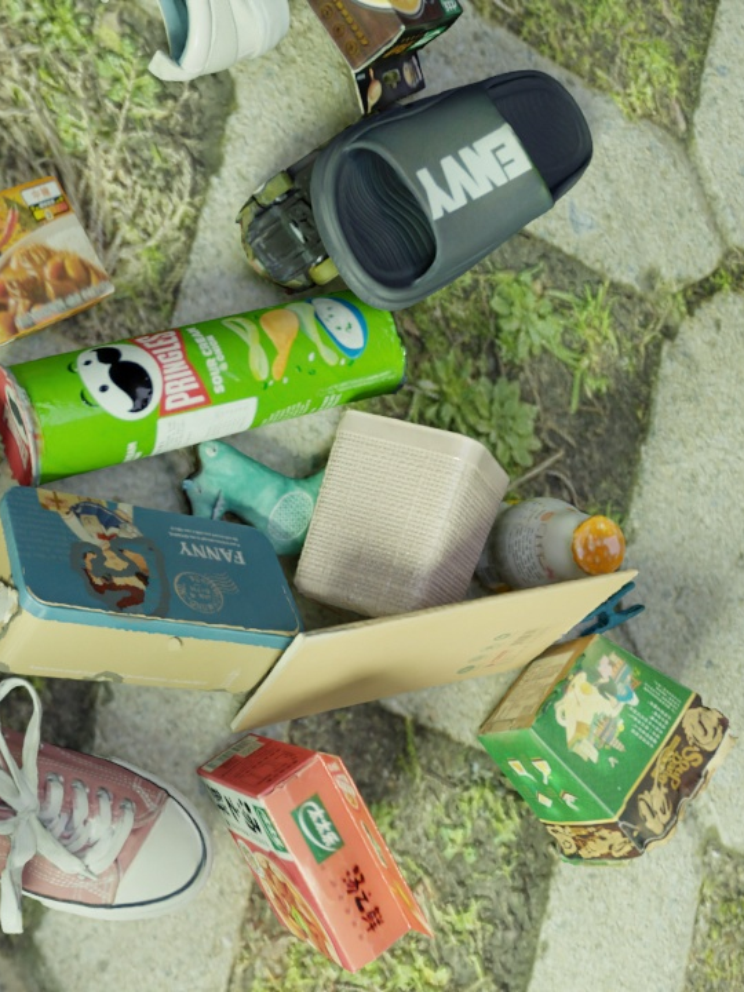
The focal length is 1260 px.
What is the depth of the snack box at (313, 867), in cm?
70.0
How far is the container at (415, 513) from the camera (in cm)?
74.2
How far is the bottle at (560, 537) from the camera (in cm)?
77.9
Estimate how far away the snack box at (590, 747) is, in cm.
79.1
